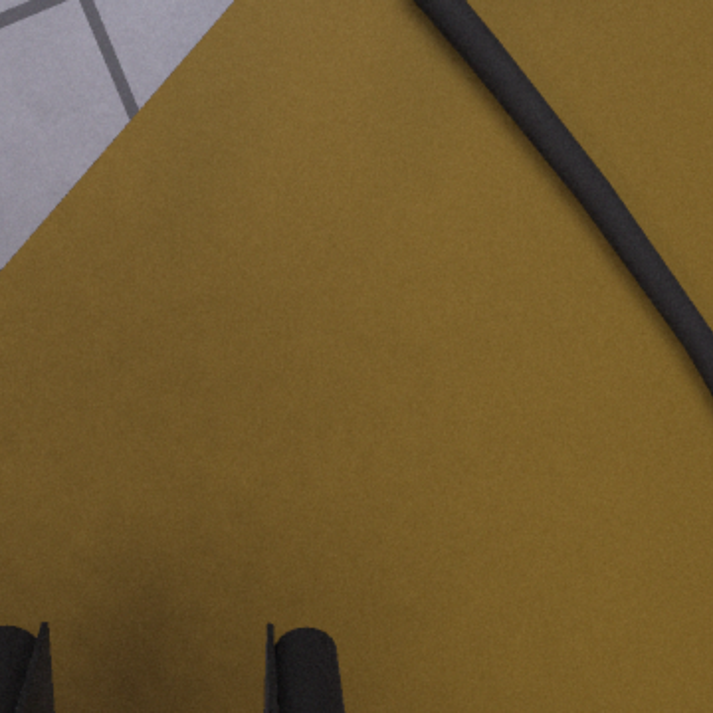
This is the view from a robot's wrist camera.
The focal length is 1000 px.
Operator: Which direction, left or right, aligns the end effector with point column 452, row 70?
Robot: That's right.
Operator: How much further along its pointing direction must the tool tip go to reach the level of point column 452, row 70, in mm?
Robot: Point column 452, row 70: 59 mm.
